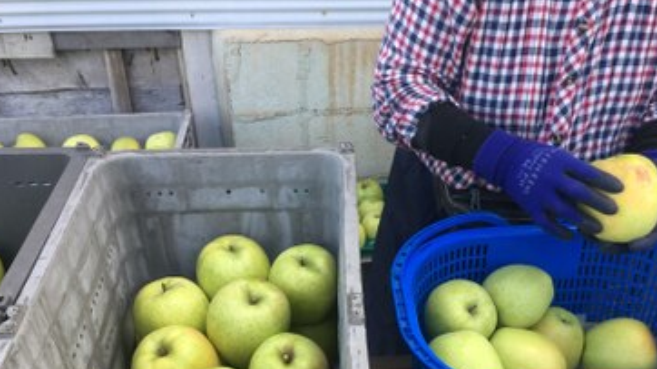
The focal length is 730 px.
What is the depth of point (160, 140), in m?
1.741
